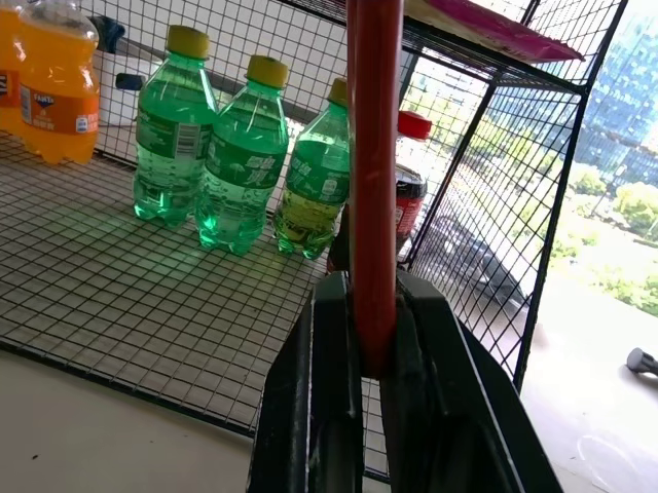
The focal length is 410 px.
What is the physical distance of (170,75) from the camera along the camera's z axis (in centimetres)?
30.3

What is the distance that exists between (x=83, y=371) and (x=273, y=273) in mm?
169

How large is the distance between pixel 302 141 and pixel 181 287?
0.15 meters

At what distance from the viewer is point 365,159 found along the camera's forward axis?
6.7cm

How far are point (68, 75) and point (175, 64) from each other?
0.12 meters

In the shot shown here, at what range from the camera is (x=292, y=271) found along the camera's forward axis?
0.36 meters

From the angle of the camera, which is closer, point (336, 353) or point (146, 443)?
point (336, 353)

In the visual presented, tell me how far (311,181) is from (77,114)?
0.742 feet

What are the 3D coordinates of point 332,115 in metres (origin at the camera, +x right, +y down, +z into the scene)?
(0.007, -0.107, 0.330)

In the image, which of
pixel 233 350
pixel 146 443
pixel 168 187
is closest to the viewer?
pixel 146 443

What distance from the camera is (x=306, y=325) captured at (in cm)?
7.1

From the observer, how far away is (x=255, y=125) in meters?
0.30

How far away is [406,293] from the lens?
0.262 ft

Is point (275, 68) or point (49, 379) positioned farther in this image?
point (275, 68)

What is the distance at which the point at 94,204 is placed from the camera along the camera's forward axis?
0.35m

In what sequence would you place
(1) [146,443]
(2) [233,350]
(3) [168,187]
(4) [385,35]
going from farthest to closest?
1. (3) [168,187]
2. (2) [233,350]
3. (1) [146,443]
4. (4) [385,35]

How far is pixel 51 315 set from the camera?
0.751ft

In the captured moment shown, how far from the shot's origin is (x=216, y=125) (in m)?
0.30

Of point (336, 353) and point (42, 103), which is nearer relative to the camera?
point (336, 353)

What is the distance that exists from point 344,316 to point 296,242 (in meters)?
0.30

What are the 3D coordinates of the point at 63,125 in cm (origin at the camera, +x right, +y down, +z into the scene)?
(-23.7, -11.0, 36.6)

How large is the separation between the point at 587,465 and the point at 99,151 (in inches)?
20.21

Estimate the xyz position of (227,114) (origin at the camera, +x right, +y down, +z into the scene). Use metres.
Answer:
(-0.071, -0.099, 0.303)
